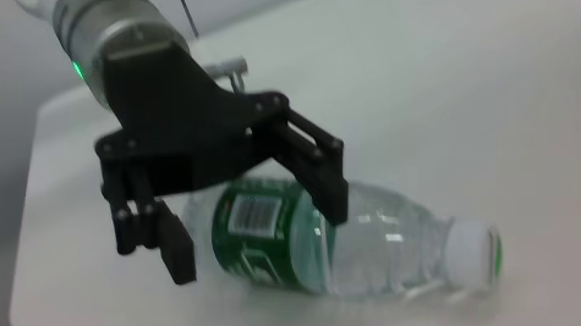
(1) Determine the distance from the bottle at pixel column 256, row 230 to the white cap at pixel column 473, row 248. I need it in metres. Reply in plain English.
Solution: A string stretched from the bottle at pixel column 256, row 230 to the white cap at pixel column 473, row 248 would measure 0.115 m.
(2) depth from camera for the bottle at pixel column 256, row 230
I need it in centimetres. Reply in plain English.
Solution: In this image, the depth of the bottle at pixel column 256, row 230 is roughly 39.9 cm.
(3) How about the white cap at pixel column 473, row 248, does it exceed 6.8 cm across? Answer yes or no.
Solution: No.
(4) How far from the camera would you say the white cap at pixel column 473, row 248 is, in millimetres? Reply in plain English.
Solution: Looking through the camera, the white cap at pixel column 473, row 248 is about 345 mm away.
